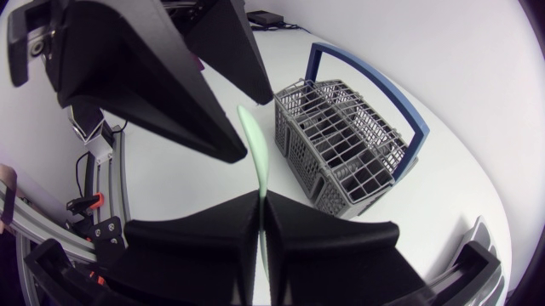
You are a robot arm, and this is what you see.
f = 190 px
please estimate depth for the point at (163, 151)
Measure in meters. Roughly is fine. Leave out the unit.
0.40

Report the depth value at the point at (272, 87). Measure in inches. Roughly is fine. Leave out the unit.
21

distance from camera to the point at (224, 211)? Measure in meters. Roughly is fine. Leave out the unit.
0.07

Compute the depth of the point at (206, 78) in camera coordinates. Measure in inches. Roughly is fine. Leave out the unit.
23

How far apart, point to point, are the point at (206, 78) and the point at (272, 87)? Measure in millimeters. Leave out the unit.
225

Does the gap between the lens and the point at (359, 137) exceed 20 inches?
no

